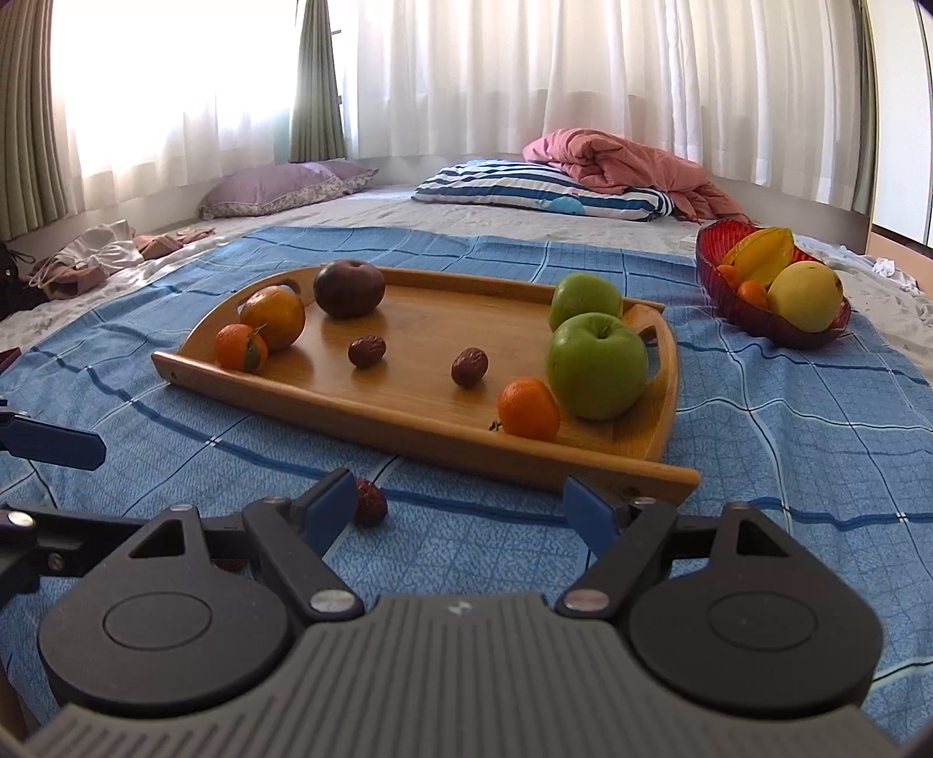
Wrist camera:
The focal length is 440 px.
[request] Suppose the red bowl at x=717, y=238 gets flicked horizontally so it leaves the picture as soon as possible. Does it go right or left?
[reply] Right.
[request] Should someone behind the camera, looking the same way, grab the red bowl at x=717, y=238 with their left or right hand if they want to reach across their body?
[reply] Left.
